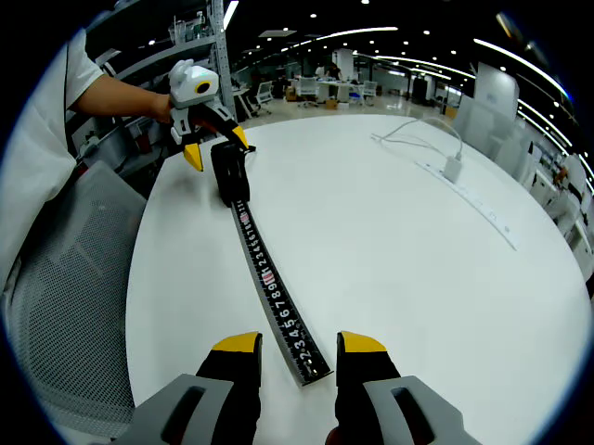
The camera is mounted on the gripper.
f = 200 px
the blade located at (274, 297) compared to point (412, 251), nearer:
the blade located at (274, 297)
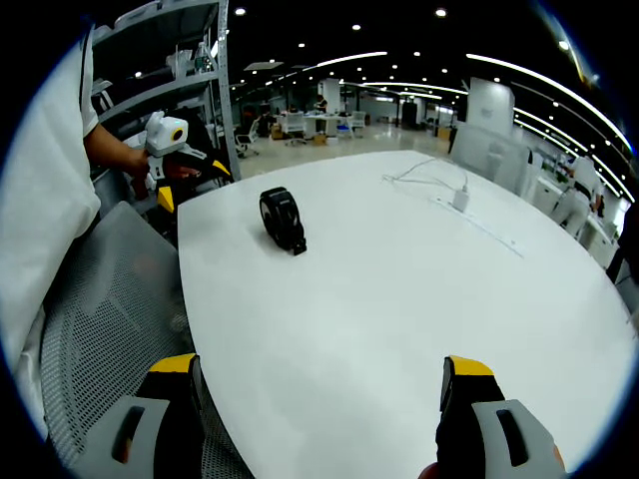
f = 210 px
point (486, 140) compared to point (316, 362), nearer:
point (316, 362)
